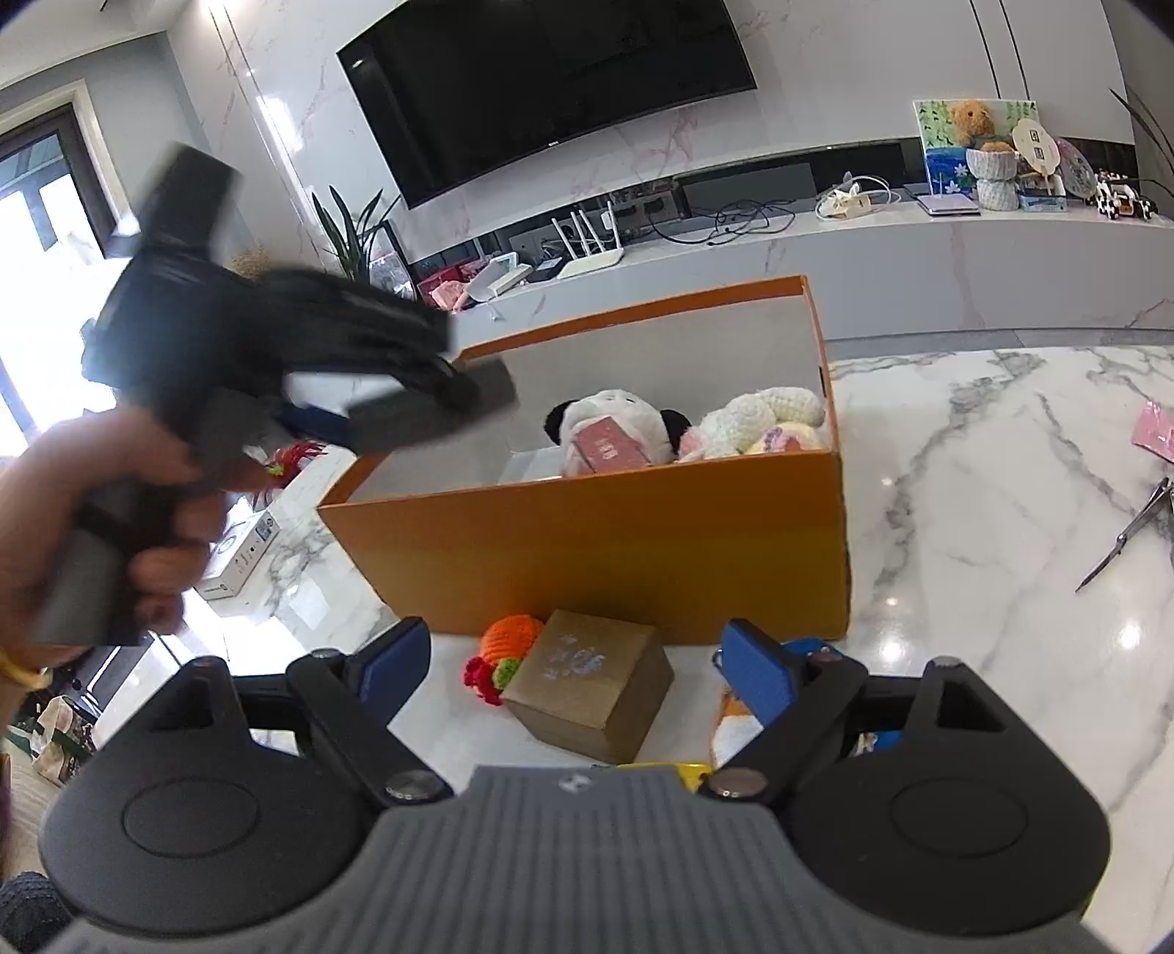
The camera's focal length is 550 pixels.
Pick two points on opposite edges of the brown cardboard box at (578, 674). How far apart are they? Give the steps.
True size: about 6.8 cm
Endpoints: (531, 651), (657, 714)
Size in the image = sqrt((657 - 531)^2 + (714 - 651)^2) = 141 px
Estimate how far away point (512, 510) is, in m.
0.254
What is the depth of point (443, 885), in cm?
4.0
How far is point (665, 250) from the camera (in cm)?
137.7
